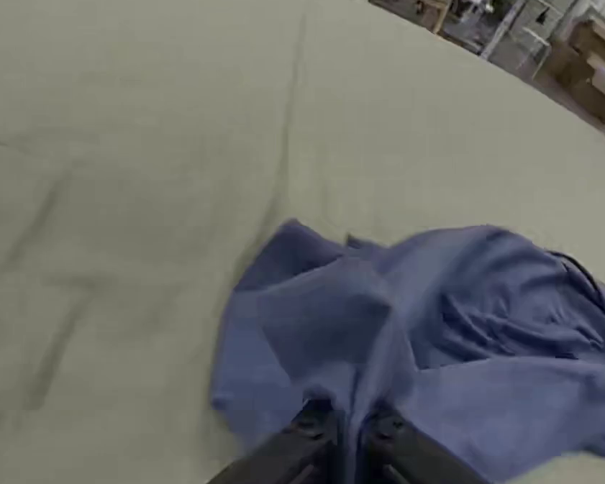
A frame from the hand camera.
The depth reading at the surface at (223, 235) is 0.265 meters.
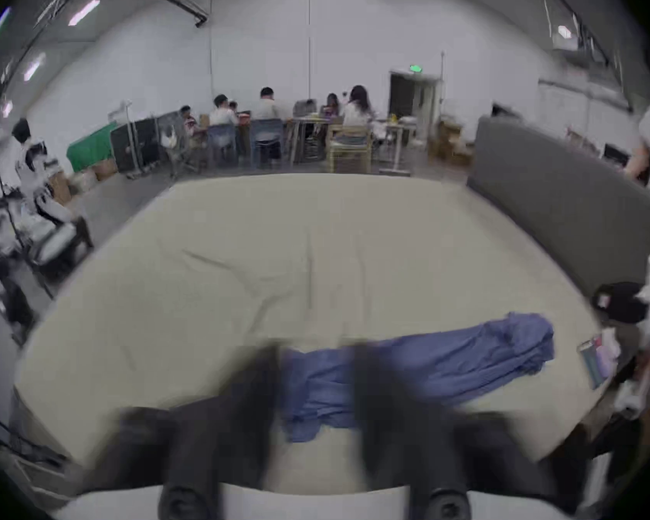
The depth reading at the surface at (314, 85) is 4.316 meters.
